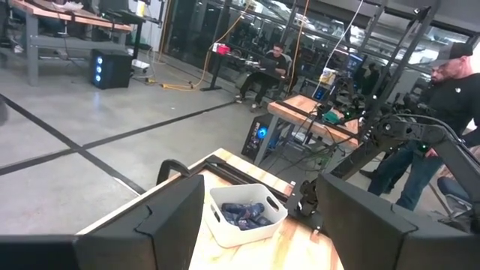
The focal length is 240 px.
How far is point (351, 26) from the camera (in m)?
4.28
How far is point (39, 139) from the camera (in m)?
2.05
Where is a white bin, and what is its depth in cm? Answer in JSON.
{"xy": [245, 194], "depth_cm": 71.6}
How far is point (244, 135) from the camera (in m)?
3.55
